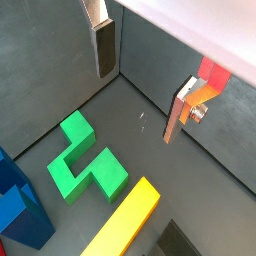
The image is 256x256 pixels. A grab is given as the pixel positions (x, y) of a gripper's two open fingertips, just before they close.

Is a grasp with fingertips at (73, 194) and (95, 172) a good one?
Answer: No

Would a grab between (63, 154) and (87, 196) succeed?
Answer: Yes

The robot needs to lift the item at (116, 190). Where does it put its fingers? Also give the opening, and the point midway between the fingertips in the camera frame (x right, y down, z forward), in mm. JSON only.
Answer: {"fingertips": [[86, 203], [94, 154]], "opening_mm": 74, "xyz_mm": [-64, 69, 296]}

